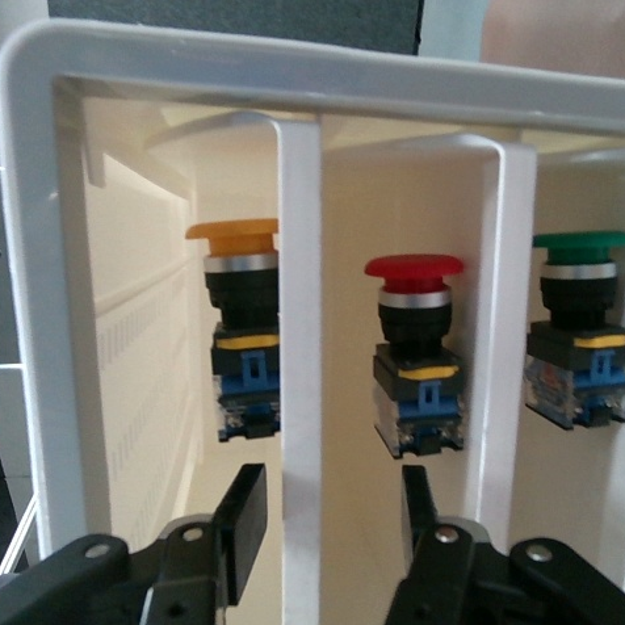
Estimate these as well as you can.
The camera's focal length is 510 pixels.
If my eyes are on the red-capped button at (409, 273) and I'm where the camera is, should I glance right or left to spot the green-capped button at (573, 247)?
right
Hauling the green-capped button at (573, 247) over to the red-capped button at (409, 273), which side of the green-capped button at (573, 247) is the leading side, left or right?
left
